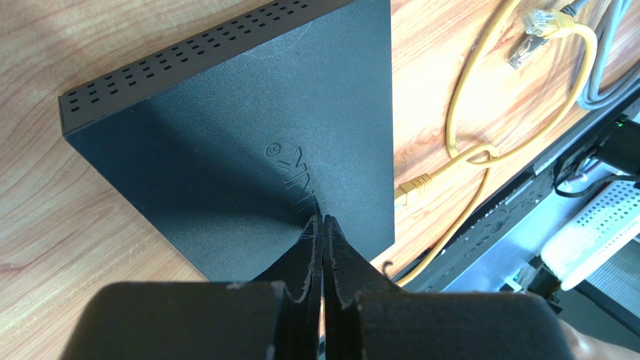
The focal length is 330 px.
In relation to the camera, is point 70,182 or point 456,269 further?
point 456,269

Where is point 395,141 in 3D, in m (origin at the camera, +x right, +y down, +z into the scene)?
(0.043, -0.025, 0.195)

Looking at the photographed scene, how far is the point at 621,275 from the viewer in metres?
3.128

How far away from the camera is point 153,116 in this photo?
84 mm

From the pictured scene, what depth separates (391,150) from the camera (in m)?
0.152

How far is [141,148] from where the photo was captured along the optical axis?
8.7 centimetres

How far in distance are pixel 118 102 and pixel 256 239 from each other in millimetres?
73

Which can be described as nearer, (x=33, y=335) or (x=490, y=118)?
(x=33, y=335)

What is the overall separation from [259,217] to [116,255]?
0.061m

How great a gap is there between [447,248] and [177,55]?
35.4cm

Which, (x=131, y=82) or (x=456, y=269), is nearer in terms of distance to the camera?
(x=131, y=82)

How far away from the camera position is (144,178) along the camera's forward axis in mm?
92

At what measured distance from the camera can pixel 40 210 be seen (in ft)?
0.344

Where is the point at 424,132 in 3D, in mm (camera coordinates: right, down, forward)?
(64, -32, 208)

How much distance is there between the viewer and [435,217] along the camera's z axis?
30.2cm

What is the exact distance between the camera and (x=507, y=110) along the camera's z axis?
25.8 centimetres

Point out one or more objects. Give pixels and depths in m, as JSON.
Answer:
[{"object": "switch", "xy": [248, 150], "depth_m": 0.106}]

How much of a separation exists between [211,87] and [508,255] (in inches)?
25.98
